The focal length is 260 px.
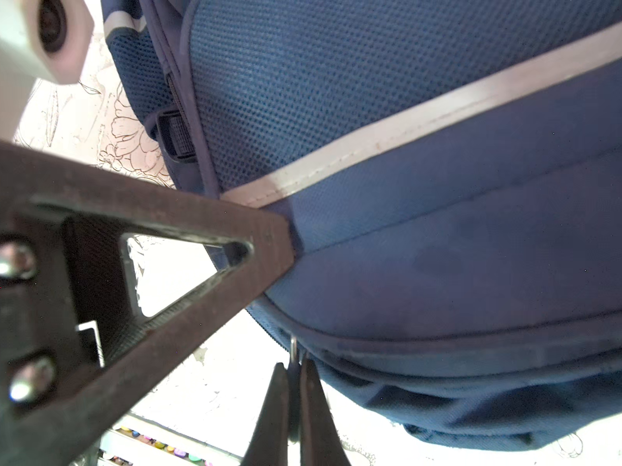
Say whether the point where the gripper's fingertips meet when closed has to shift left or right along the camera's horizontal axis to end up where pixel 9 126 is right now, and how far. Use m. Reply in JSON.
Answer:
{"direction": "left", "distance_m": 0.095}

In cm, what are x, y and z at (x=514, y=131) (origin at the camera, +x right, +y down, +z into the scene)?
(5.1, -2.4, 7.0)

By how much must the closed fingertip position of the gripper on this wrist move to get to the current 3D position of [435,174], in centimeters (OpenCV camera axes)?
(4.2, -6.3, -2.1)

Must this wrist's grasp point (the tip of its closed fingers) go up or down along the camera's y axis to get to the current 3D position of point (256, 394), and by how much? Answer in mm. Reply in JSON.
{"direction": "down", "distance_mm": 79}

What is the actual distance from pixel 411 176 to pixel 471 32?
0.124 ft

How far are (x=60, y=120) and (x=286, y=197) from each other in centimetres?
28.2

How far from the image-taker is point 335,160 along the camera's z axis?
80 millimetres

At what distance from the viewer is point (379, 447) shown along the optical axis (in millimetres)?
215

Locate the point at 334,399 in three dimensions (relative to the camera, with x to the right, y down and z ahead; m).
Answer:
(0.017, 0.125, 0.216)

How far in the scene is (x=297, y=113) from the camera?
80 millimetres

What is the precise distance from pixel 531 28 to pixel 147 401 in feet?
1.074

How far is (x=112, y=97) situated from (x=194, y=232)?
9.51 inches

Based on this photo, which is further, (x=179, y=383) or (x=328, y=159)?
(x=179, y=383)

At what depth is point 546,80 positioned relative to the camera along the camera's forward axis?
0.069 m

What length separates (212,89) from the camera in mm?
87

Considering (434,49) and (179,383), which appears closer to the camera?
(434,49)

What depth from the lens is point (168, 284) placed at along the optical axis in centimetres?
22.5

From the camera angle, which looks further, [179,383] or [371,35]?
[179,383]

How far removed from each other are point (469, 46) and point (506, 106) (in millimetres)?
18

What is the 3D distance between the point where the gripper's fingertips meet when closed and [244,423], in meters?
0.174

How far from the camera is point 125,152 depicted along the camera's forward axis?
0.728ft

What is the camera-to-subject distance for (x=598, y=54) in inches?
2.67

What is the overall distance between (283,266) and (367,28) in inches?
2.76

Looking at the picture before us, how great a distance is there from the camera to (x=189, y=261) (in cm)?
22.1

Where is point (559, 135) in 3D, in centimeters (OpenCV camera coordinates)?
(6.1, -2.3, 6.9)
